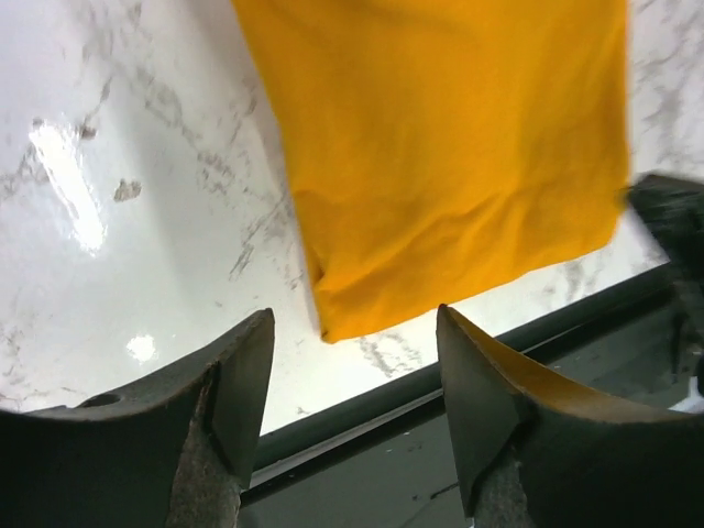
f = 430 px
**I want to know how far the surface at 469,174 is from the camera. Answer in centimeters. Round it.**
It's roughly 20 centimeters from the lens.

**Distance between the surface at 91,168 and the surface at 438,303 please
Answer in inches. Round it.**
Just about 7 inches.

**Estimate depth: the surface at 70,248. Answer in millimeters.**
I'd estimate 167 millimeters.

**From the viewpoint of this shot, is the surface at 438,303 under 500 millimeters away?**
yes

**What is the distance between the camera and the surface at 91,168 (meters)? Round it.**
Somewhere near 0.16 meters.

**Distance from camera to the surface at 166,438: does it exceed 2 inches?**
yes

